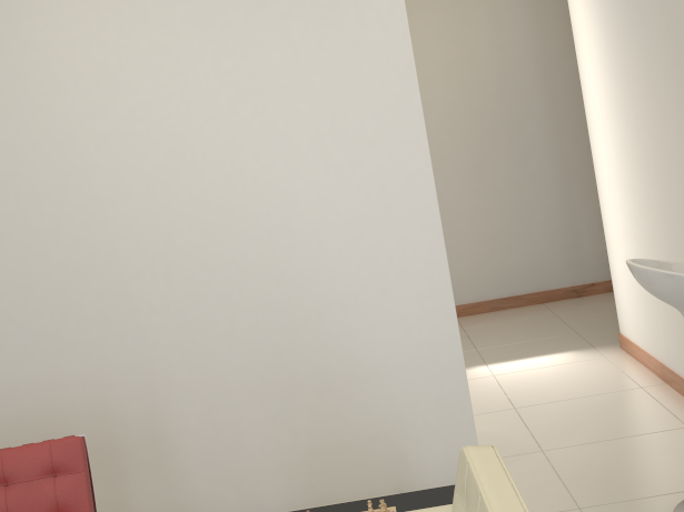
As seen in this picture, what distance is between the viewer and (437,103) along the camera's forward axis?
776 cm

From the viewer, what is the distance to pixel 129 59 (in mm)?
4308

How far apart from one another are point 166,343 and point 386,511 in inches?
64.1

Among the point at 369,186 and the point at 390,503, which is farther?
the point at 369,186

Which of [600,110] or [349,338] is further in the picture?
[600,110]

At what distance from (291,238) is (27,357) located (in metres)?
1.31

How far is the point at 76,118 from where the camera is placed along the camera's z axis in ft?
14.2

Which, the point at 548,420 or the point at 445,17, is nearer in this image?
the point at 548,420

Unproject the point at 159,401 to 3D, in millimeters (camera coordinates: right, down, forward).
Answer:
(-826, 656, 4515)

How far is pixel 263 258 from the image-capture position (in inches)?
175

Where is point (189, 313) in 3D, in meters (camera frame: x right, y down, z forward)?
(-0.69, 0.26, 4.46)

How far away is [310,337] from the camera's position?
4483 millimetres

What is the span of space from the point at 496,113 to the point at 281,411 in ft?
13.2

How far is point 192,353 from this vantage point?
177 inches

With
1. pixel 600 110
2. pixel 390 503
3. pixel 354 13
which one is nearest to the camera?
pixel 390 503

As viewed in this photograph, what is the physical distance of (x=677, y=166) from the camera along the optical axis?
4.65m

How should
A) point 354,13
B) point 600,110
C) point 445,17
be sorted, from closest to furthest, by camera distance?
1. point 354,13
2. point 600,110
3. point 445,17

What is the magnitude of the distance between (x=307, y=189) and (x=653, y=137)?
1.81 meters

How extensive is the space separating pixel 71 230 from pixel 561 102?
4.61m

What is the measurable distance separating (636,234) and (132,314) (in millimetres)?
2828

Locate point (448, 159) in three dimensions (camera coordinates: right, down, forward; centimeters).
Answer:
(85, -77, 782)

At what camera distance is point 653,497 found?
13.5 ft

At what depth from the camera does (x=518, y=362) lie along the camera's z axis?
21.0 feet
